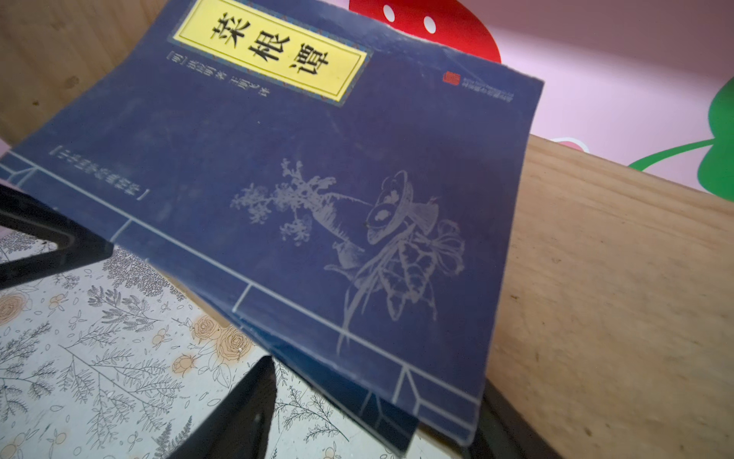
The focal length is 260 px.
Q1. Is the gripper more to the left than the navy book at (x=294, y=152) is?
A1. no

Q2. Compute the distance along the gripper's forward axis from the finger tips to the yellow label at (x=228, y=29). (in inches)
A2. 3.2 inches

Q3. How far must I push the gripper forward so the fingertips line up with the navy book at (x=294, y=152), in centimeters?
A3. 3.8 centimeters

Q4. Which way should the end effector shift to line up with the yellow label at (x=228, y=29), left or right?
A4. left

